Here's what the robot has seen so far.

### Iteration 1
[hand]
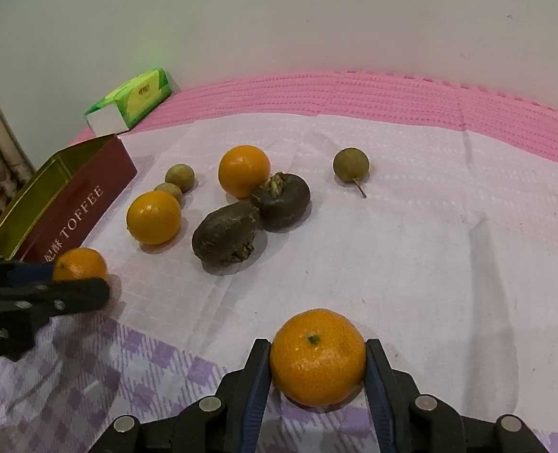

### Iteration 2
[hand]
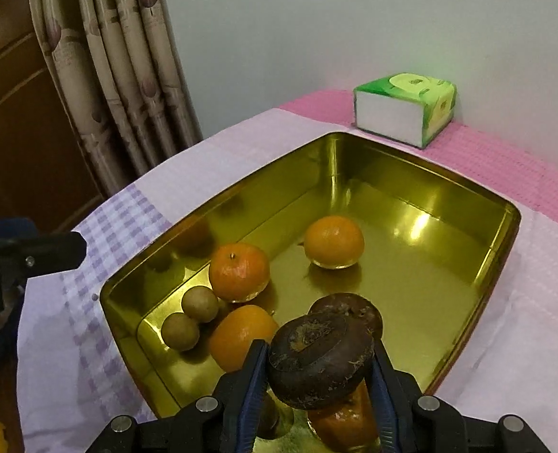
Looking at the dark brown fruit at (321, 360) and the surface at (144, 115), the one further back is the surface at (144, 115).
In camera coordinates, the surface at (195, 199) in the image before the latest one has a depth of 22 cm.
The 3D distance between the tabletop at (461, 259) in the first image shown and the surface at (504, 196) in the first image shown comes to 8 cm.
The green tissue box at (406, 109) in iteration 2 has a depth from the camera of 29 cm.
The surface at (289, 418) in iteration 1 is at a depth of 10 cm.
